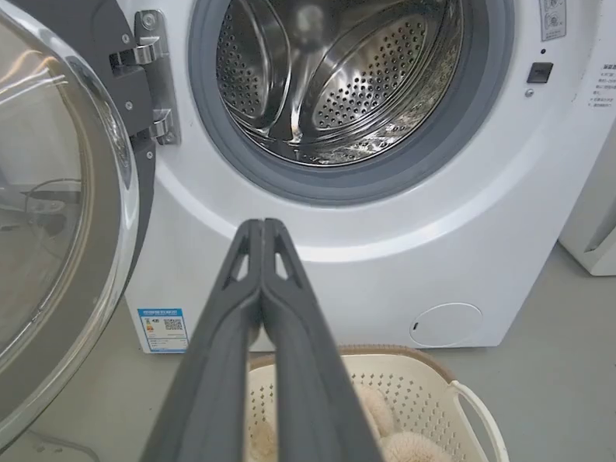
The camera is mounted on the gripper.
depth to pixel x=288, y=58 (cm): 72
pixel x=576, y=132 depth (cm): 44
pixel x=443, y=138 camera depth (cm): 46
